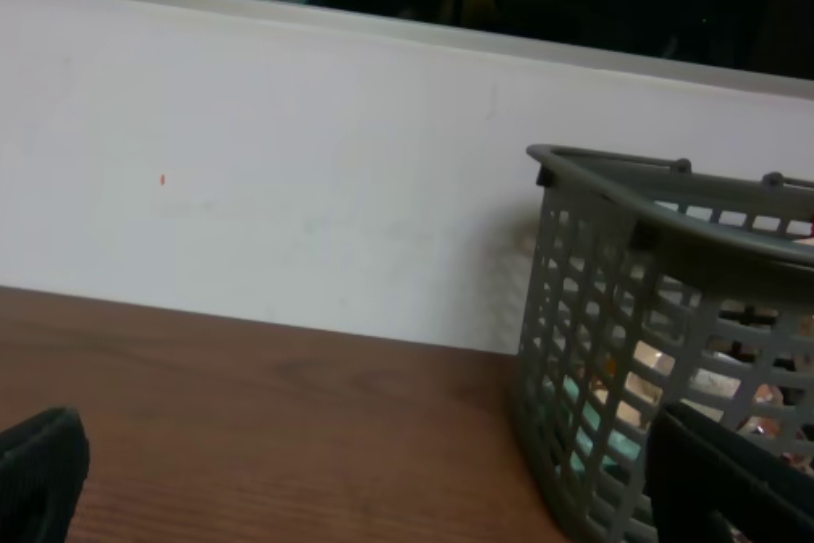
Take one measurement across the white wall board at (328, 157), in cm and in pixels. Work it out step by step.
Real size ≈ 35.1 cm
Edge pixels: (305, 325), (345, 35)
Apparent size = √((345 - 305)² + (325 - 35)²) = 293 px
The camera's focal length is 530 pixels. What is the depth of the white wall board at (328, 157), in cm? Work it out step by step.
Distance = focal length × real size / apparent size = 530 × 35.1 / 293 = 63.5 cm
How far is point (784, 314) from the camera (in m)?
0.268
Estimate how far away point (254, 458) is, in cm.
45.0
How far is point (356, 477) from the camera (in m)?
0.446
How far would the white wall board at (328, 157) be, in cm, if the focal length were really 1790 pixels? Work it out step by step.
Distance = focal length × real size / apparent size = 1790 × 35.1 / 293 = 214.4 cm
